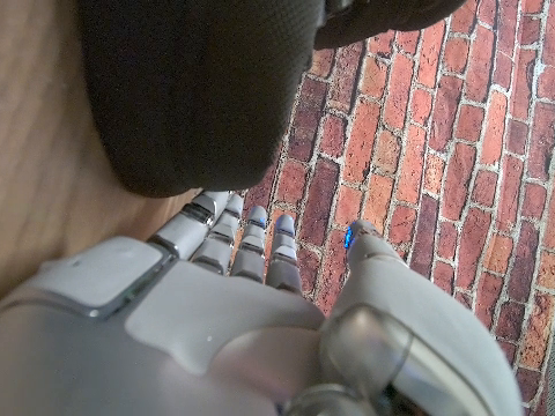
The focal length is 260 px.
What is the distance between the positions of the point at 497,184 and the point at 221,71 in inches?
32.86

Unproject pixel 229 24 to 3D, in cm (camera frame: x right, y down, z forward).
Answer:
(-1.2, -4.2, 6.6)

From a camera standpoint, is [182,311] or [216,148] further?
[216,148]

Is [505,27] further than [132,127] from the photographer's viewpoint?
Yes

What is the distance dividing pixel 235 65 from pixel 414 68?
0.754 m

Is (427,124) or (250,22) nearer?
(250,22)

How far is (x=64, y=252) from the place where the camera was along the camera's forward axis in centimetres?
8.8

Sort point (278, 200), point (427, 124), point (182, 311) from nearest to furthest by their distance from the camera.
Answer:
point (182, 311), point (278, 200), point (427, 124)

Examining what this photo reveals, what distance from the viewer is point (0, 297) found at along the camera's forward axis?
0.066 meters

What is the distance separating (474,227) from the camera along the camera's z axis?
66.2cm

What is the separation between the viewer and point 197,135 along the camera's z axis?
0.085 metres

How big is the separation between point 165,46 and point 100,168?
53mm

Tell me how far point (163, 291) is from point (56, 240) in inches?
1.89

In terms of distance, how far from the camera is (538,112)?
2.317 ft

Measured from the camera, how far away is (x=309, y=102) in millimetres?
614

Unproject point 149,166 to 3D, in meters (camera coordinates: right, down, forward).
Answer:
(-0.050, -0.015, 0.100)

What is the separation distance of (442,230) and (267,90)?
0.712m

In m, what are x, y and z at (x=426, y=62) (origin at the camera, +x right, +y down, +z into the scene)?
(0.379, -0.341, 0.677)

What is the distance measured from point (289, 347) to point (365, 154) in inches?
24.35

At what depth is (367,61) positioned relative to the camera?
0.644 m

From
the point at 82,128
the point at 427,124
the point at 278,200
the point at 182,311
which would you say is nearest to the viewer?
the point at 182,311

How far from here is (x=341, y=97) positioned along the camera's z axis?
0.626 meters

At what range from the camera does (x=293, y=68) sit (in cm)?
7.1
